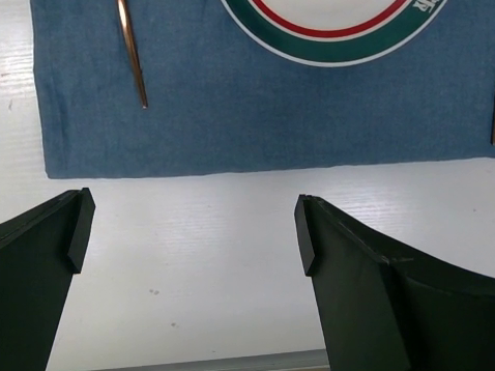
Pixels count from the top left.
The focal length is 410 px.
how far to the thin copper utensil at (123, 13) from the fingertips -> 8.7 in
